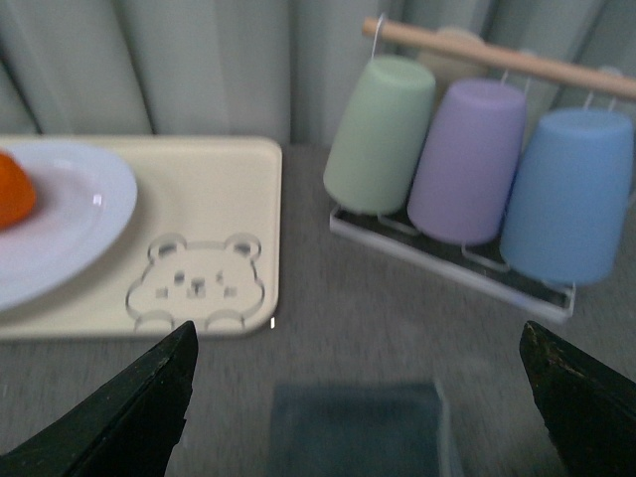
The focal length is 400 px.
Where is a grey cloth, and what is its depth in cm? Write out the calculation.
Position in the image: (358, 432)
Opposite edges: (270, 429), (450, 429)
Size in the image = 450 - 270 = 180 px
Actual size ~ 11.6 cm
Distance from the camera = focal length * actual size / size in the image = 400 * 11.6 / 180 = 25.8 cm
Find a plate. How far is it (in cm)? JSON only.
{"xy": [70, 220], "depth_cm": 39.6}
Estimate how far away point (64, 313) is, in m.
0.323
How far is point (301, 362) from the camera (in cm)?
30.3
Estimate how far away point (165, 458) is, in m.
0.085
